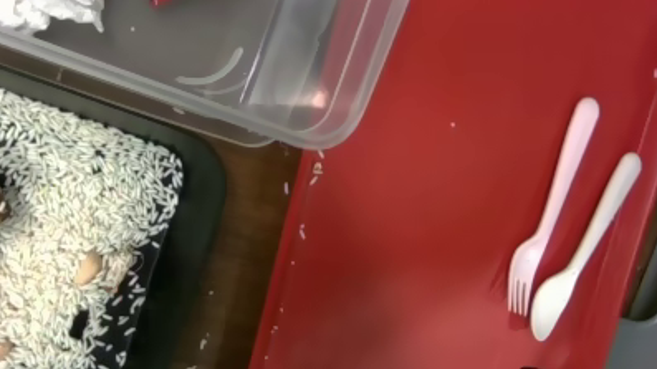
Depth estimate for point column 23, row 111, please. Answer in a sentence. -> Along the camera's viewing axis, point column 23, row 111 is 0.231 m out.
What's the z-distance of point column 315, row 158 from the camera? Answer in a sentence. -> Point column 315, row 158 is at a depth of 0.309 m.
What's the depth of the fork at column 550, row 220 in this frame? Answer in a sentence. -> The distance from the camera to the fork at column 550, row 220 is 0.397 m.
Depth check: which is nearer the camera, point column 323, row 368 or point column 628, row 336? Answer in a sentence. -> Of point column 323, row 368 and point column 628, row 336, the one in front from the camera's view is point column 323, row 368.
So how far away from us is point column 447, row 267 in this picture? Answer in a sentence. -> The camera is separated from point column 447, row 267 by 0.370 m.
